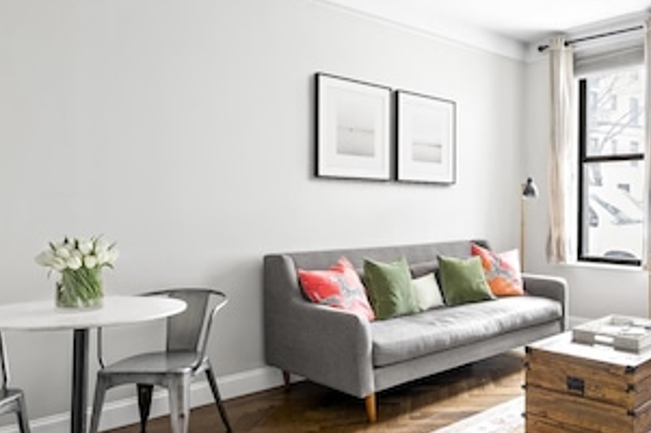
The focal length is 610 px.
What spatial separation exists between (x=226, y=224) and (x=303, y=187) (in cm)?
62

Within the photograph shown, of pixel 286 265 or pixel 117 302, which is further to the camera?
pixel 286 265

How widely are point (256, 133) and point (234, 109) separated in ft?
0.64

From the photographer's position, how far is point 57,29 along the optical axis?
336 centimetres

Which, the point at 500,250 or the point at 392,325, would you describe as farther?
the point at 500,250

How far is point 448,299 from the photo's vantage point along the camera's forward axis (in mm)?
4429

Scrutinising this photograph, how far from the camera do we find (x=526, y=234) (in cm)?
567

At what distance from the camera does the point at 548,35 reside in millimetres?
5421

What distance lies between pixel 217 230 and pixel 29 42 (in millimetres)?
1327

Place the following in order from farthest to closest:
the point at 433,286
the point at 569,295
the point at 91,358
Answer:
the point at 569,295, the point at 433,286, the point at 91,358

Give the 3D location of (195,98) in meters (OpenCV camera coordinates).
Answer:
(-0.71, -0.68, 3.79)

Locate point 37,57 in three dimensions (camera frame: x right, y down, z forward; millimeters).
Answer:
(-1333, -763, 3307)

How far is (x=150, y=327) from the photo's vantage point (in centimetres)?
364

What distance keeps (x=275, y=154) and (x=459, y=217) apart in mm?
1877

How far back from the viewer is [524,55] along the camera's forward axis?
18.6ft

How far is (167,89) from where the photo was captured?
3690mm

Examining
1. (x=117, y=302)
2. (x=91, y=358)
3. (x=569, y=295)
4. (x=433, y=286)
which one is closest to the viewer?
(x=117, y=302)

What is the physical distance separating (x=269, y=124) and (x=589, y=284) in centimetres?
312

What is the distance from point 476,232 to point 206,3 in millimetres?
2902

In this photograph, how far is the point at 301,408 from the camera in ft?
12.1

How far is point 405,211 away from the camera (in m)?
4.83

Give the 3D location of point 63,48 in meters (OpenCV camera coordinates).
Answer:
(-1.25, -0.83, 3.37)

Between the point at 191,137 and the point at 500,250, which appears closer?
the point at 191,137
